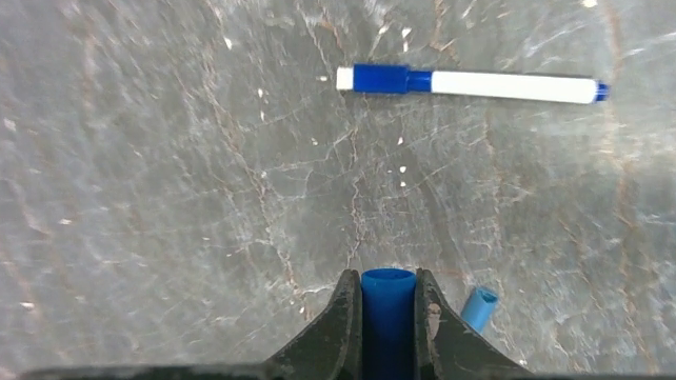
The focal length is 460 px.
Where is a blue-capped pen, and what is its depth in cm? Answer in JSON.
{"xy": [370, 78], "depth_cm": 19.2}
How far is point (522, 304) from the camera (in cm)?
23.1
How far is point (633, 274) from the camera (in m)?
0.214
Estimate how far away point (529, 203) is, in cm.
21.2
